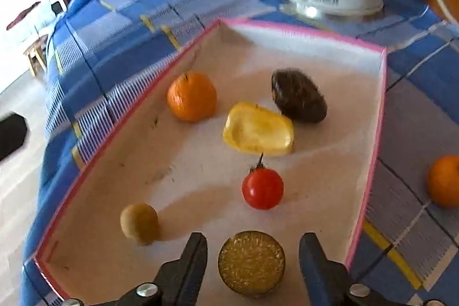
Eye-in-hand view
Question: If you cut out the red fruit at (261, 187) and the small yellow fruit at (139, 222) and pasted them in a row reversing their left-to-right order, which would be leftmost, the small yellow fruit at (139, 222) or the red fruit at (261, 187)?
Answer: The red fruit

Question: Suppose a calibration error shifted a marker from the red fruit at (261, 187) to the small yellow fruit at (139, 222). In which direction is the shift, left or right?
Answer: Left

